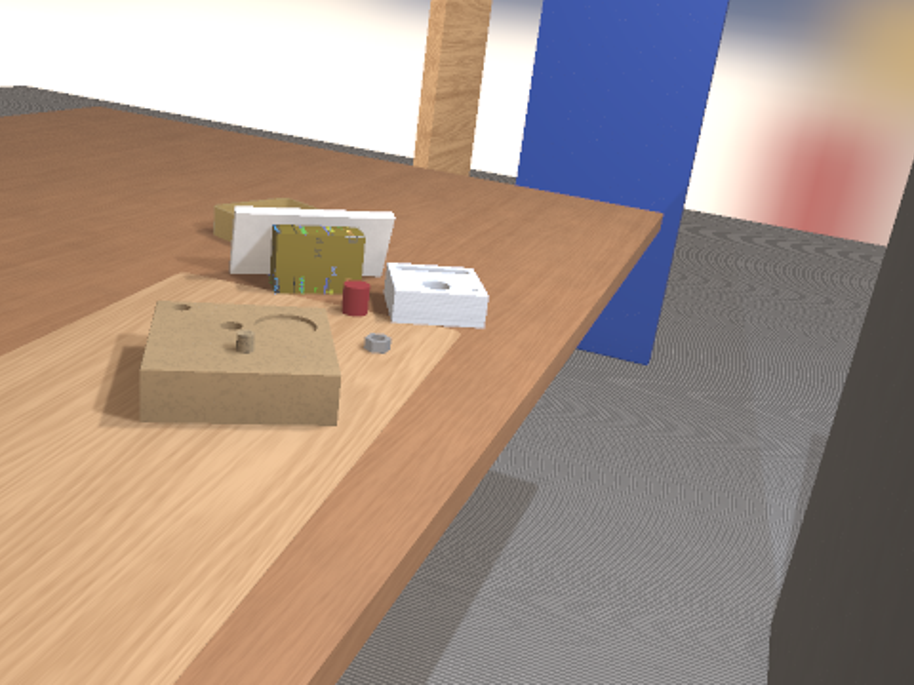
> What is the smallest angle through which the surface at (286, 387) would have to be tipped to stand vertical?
approximately 0 degrees
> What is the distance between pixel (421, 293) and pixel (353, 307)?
approximately 2.5 in
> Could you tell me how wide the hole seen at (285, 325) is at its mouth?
approximately 1.8 in
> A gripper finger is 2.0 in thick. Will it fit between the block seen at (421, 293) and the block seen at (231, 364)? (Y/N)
Y
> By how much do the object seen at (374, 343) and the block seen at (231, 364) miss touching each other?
approximately 1.5 in
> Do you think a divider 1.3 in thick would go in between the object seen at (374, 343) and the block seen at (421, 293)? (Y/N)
Y
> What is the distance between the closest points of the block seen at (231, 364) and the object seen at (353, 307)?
approximately 3.7 in
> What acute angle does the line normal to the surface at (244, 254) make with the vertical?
approximately 68 degrees
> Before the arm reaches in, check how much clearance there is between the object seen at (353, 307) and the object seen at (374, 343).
approximately 2.6 in
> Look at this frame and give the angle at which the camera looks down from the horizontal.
approximately 21 degrees
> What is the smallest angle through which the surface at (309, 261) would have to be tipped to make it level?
approximately 90 degrees
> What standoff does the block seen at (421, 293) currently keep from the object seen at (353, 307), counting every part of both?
approximately 0.8 in
